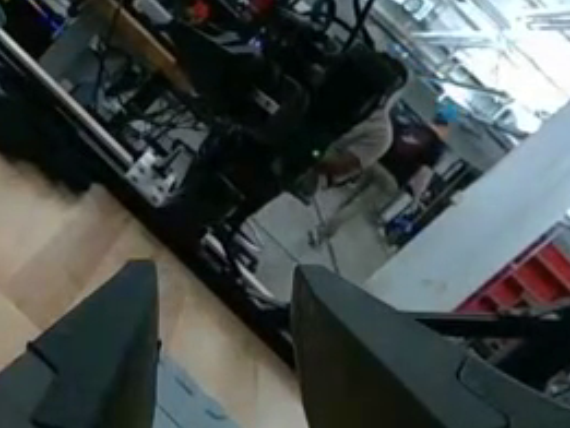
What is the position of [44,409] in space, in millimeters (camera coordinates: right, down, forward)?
(-21, 17, 61)

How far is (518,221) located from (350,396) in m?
4.205

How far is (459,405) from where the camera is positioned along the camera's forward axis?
6.9 cm

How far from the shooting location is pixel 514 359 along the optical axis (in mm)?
785

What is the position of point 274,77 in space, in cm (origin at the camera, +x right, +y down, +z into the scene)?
(-1.2, -11.9, 61.5)

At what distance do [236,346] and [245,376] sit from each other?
42mm

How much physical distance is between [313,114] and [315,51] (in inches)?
2.75

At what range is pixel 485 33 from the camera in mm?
4831

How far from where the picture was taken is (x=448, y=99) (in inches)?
193.93

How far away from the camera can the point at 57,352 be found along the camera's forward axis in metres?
0.072

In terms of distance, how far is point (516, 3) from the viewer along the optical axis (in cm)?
477.9

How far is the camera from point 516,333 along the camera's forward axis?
77.8 centimetres

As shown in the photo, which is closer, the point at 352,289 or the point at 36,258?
the point at 352,289

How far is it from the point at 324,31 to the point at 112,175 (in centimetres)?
25.3

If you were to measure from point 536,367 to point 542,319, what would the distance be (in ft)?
0.172

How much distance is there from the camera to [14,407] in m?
0.061

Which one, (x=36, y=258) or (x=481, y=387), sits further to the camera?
(x=36, y=258)

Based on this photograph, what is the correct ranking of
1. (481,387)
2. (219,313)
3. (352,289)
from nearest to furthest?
(481,387) < (352,289) < (219,313)

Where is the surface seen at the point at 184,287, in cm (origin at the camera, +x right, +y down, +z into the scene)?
(-9.7, 6.9, 67.1)

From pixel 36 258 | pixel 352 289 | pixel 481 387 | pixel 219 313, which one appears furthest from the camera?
pixel 219 313

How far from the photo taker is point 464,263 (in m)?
4.144

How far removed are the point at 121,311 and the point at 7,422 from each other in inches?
1.13
